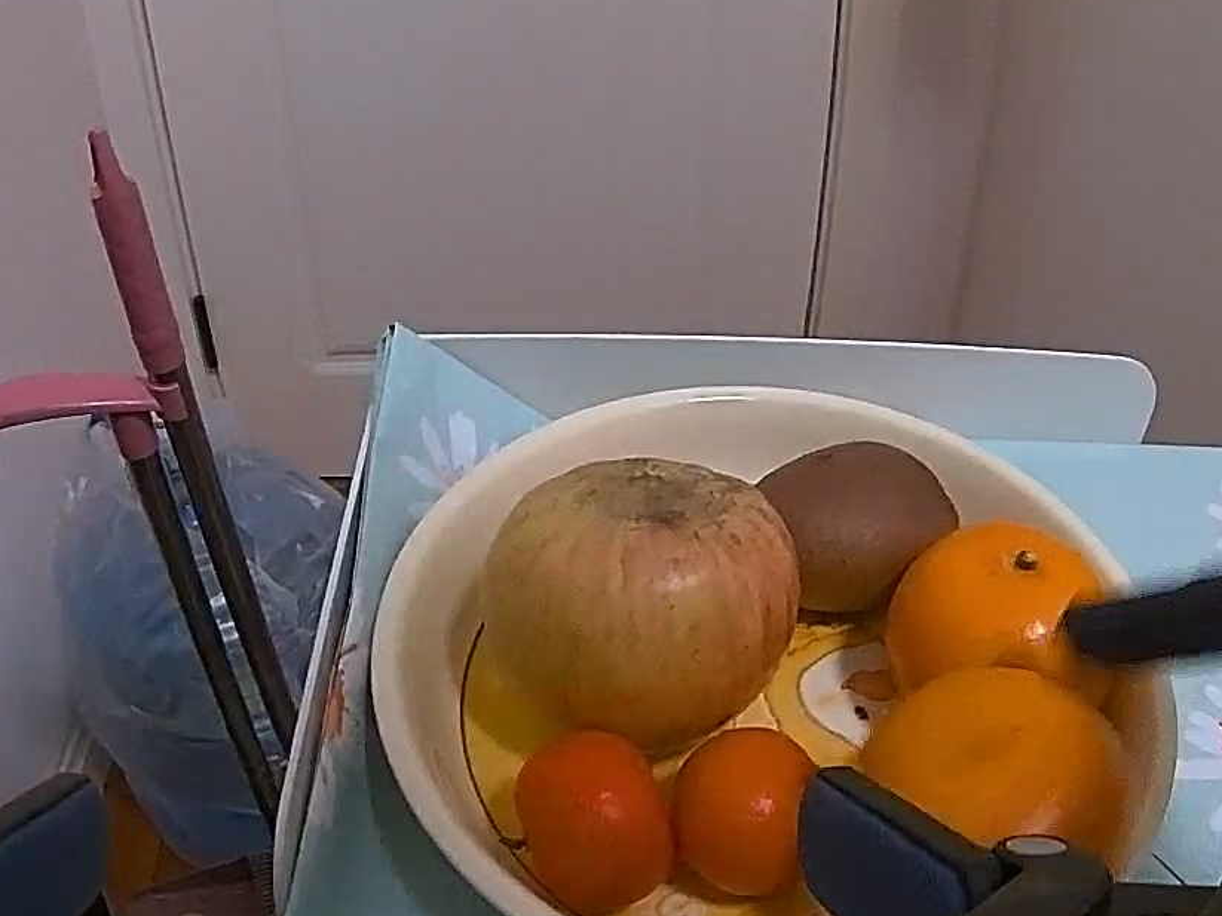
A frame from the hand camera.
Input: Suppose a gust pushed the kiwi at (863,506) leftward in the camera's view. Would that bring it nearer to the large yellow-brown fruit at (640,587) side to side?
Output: yes
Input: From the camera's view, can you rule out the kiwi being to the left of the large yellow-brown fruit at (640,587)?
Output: yes
